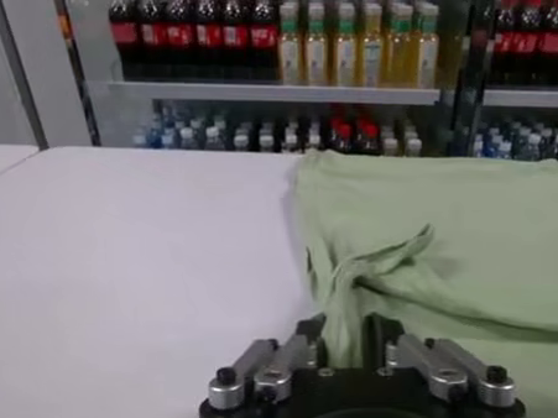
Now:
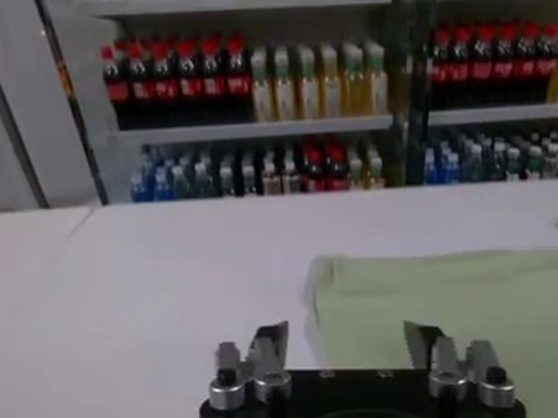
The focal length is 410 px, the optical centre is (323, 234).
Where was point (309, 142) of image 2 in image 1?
[339, 116]
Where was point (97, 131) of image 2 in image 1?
[97, 79]
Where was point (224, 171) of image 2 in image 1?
[239, 138]
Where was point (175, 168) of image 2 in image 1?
[184, 130]
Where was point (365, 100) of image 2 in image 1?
[410, 69]
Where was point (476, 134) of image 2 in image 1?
[534, 123]
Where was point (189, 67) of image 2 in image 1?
[208, 11]
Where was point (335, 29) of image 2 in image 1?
out of view
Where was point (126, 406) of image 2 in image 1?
out of view
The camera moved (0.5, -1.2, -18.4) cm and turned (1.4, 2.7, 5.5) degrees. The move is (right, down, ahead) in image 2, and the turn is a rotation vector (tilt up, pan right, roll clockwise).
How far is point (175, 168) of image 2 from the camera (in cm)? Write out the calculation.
Same point in image 1: (184, 130)
Lens distortion: small
Without the rotation = (184, 130) rotated by (-1.4, -2.7, -5.5) degrees = (154, 154)
Shift in x = 154 - 175 = -21 px
Pixels from centre = 154 - 323 = -169 px
Depth = (focal length × move right - pixels from centre × move ahead) / shift = (410 × 0.5 - (-169) × (-18.4)) / (-21) = (205 - 3109.6) / (-21) = -2904.6 / (-21) = 138.3 cm
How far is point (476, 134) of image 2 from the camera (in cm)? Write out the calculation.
Same point in image 1: (534, 123)
Lens distortion: small
Without the rotation = (534, 123) rotated by (-1.4, -2.7, -5.5) degrees = (498, 118)
Shift in x = 498 - 476 = 22 px
Pixels from centre = 498 - 323 = 175 px
Depth = (focal length × move right - pixels from centre × move ahead) / shift = (410 × 0.5 - 175 × (-18.4)) / 22 = (205 - (-3220)) / 22 = 3425 / 22 = 155.7 cm
